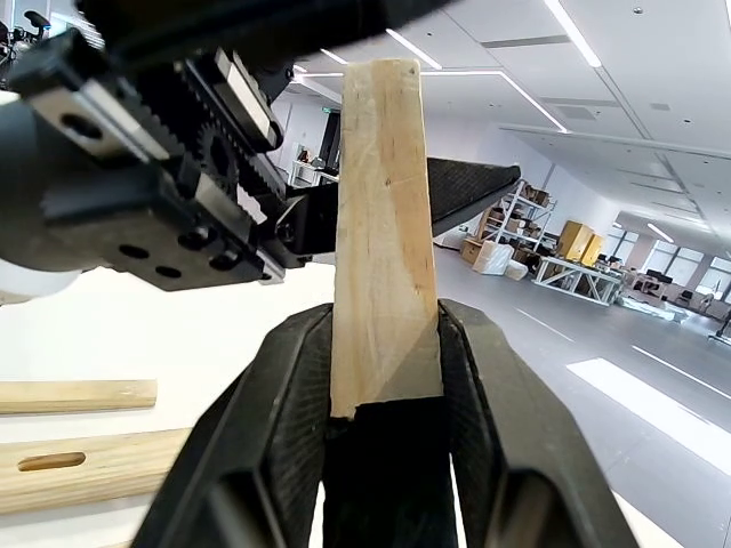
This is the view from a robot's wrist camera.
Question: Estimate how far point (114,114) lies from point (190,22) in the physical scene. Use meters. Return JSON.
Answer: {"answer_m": 0.030}

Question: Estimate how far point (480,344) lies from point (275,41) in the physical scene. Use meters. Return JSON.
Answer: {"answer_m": 0.089}

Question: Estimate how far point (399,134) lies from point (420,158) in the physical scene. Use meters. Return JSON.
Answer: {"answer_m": 0.012}

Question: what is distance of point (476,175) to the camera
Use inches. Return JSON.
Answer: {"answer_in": 5.7}

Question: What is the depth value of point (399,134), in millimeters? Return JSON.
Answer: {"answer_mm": 119}

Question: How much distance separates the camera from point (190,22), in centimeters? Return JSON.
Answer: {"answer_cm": 8.4}

